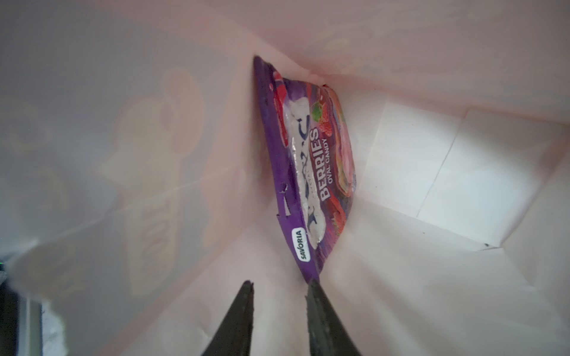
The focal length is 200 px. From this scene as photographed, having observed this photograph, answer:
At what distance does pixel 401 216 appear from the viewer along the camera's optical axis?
22.5 cm

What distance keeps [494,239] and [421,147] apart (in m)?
0.113

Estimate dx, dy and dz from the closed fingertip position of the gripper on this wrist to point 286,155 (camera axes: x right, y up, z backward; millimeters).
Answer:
(2, 62, -14)

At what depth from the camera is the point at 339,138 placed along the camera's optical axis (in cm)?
17.2

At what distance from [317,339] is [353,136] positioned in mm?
187

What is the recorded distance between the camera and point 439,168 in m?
0.198

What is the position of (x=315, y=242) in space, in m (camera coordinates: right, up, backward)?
(0.023, -0.040, -0.133)

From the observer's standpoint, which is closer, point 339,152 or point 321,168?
point 321,168

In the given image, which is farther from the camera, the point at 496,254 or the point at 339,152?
the point at 496,254

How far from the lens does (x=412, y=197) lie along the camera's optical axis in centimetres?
21.9

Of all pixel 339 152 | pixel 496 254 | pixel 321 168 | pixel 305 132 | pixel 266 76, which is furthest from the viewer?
pixel 496 254

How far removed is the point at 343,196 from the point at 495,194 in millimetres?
146

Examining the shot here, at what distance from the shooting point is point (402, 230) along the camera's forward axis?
0.689 ft

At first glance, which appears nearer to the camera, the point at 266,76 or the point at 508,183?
the point at 266,76

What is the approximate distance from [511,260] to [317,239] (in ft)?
0.673

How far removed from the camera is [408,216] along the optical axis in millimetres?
227

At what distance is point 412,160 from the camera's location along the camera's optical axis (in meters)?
0.205

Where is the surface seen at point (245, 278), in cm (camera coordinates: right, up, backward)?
(-2.3, -6.3, -13.3)

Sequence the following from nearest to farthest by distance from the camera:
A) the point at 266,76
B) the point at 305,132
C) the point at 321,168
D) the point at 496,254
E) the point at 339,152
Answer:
the point at 266,76
the point at 305,132
the point at 321,168
the point at 339,152
the point at 496,254

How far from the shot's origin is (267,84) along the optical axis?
0.100m

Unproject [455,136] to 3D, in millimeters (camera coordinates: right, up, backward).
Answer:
(161, 35, -183)

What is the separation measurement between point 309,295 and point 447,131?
0.635ft

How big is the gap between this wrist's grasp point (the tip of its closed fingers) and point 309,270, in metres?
0.038

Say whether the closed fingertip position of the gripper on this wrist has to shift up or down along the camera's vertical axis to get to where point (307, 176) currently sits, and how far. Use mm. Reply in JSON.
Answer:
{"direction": "up", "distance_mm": 51}

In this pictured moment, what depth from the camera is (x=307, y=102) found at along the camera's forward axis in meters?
0.128
